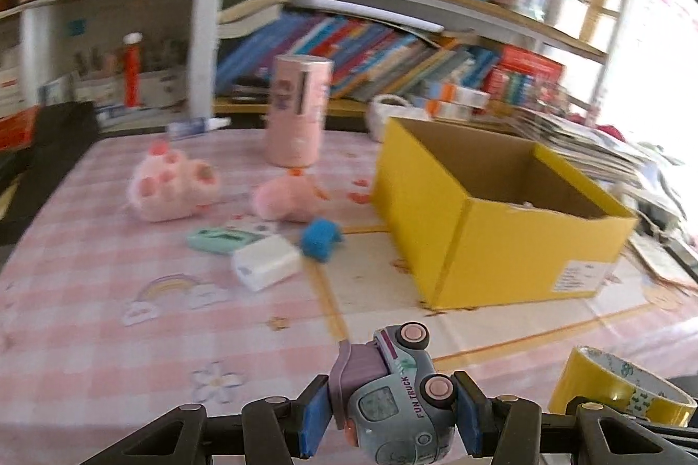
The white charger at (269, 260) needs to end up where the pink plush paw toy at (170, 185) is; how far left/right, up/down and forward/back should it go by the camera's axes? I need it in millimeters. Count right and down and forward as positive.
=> (-125, -84, 19)
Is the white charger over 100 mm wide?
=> No.
